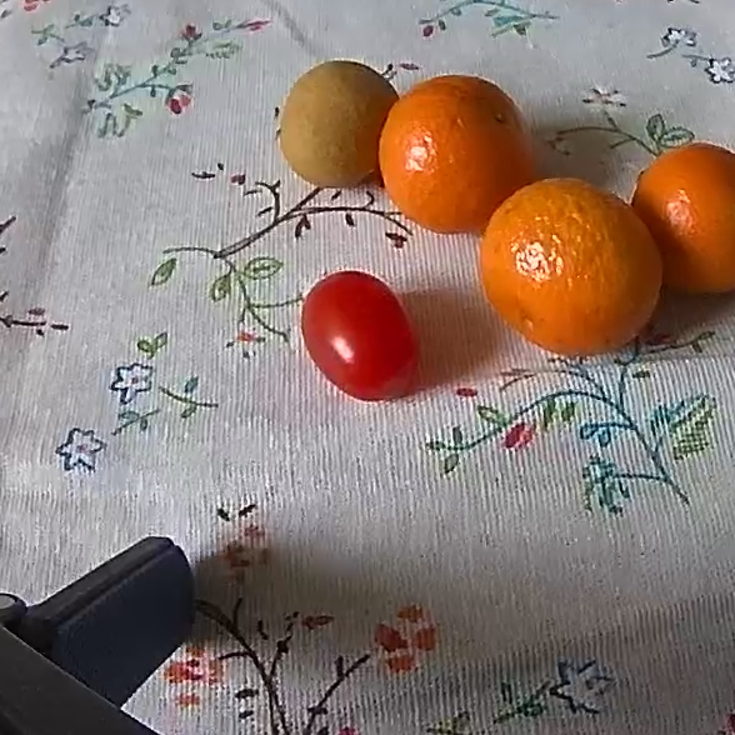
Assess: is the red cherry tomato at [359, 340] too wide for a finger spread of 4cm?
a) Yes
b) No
b
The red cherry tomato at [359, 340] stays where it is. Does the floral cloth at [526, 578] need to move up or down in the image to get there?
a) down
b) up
b
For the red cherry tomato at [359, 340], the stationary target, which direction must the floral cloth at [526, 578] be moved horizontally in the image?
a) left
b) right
a
